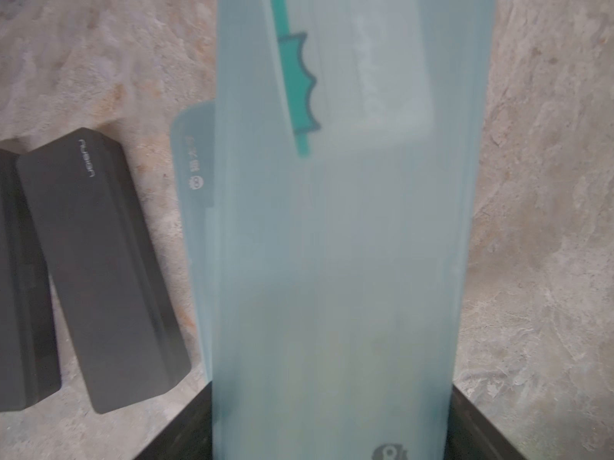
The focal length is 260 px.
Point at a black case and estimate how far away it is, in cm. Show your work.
Pixel: (76, 178)
Edge pixels: (62, 137), (145, 398)
Apparent size = √((145 − 62)² + (398 − 137)²) = 274 px
Physical size ≈ 19.9 cm
Depth = focal length × physical size / apparent size = 260 × 19.9 / 274 = 18.9 cm
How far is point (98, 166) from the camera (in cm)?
19.7
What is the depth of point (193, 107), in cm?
21.0
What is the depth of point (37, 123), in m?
0.229
